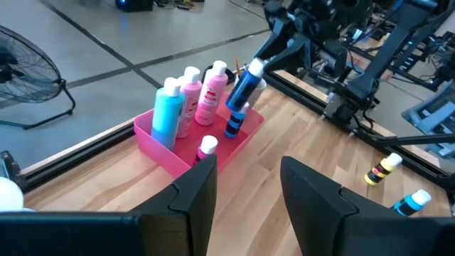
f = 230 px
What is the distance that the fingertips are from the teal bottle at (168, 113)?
32.1 centimetres
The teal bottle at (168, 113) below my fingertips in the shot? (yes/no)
no
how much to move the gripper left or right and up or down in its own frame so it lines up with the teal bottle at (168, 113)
left: 11.7 centimetres and down: 5.6 centimetres
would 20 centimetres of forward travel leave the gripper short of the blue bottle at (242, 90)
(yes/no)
yes
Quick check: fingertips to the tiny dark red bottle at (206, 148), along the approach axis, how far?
26.9 centimetres
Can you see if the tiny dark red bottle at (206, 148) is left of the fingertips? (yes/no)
yes
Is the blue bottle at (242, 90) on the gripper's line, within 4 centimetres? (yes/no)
yes
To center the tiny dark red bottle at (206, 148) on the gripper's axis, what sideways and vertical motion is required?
left: 5.0 centimetres and down: 11.2 centimetres
